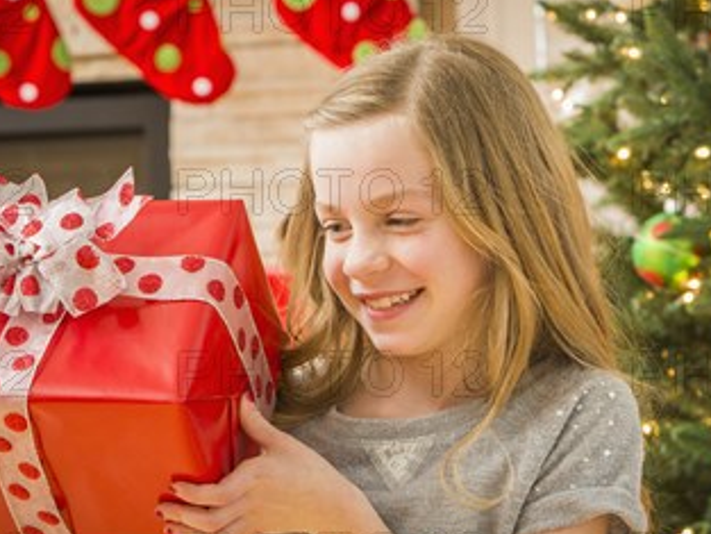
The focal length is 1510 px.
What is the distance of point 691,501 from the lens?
2288 mm

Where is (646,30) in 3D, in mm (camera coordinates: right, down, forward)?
(435, -354, 2247)

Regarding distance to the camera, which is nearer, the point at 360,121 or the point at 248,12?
the point at 360,121

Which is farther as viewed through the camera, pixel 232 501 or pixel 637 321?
pixel 637 321

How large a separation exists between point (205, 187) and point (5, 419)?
2.01 m

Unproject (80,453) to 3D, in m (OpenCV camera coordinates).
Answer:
(-0.20, 0.13, 1.10)

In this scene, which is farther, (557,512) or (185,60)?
(185,60)

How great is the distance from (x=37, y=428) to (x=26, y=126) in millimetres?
2273

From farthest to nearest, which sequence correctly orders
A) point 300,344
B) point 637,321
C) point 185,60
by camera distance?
1. point 185,60
2. point 637,321
3. point 300,344

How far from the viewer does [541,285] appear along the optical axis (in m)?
1.22

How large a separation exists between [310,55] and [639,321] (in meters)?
1.14

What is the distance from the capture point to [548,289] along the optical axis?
47.8 inches

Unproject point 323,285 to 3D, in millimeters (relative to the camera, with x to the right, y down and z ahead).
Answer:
(-28, 16, 1327)

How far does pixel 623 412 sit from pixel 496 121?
26cm

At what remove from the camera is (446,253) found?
117 centimetres

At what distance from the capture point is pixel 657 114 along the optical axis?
222 cm

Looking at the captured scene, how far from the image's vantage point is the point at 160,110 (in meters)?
3.24

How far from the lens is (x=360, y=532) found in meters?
1.10

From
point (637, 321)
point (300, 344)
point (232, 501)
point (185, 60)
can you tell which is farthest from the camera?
point (185, 60)

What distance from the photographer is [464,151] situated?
46.9 inches

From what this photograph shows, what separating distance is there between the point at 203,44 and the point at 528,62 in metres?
0.73

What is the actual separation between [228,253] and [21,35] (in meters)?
1.70

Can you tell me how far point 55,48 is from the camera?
2.75 metres
